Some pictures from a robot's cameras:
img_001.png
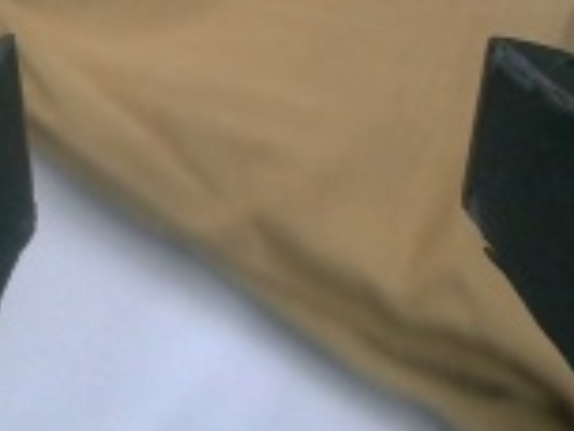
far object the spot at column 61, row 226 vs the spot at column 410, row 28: The spot at column 410, row 28
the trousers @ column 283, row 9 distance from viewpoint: 268 mm
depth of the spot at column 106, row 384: 203 mm
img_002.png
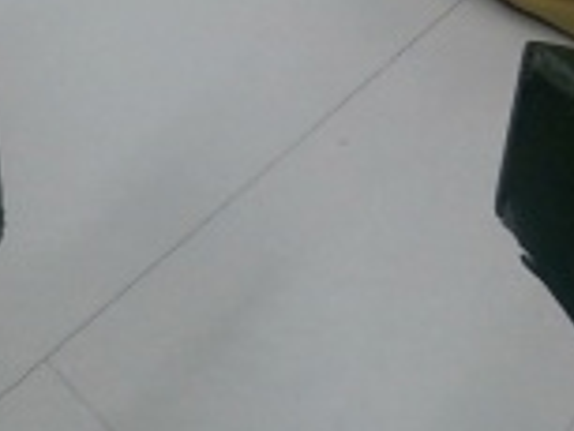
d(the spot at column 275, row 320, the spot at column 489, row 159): 78 mm
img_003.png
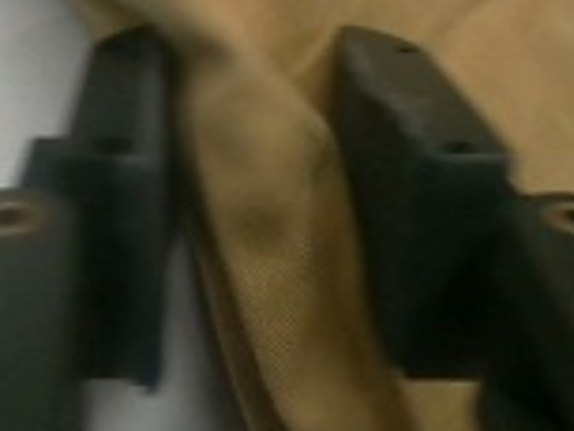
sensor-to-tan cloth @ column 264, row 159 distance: 95 mm
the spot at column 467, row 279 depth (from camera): 85 mm
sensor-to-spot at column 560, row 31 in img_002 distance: 255 mm
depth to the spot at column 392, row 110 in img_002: 227 mm
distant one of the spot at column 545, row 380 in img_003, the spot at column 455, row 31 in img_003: The spot at column 455, row 31 in img_003
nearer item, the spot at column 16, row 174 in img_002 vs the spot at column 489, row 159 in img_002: The spot at column 16, row 174 in img_002
